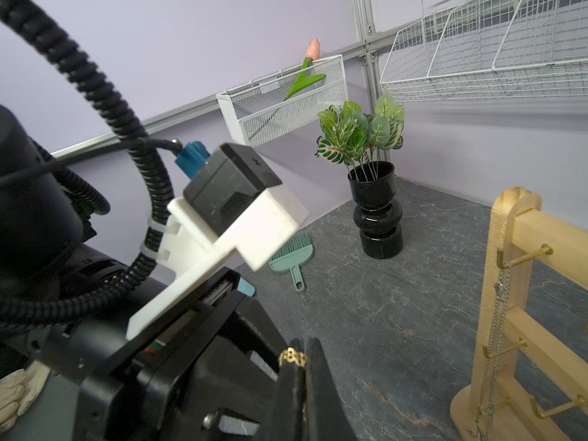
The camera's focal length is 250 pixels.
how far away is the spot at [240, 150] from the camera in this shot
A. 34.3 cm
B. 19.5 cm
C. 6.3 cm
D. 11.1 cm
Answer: D.
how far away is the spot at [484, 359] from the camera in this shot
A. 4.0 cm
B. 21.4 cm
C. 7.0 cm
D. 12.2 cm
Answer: B.
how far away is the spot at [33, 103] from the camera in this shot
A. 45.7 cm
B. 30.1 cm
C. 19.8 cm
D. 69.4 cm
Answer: A.
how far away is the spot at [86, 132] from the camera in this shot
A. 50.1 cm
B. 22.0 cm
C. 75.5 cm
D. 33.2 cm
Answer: A.
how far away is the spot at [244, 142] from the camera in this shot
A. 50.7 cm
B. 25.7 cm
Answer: A.
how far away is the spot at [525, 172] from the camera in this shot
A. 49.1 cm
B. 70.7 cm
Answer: A.
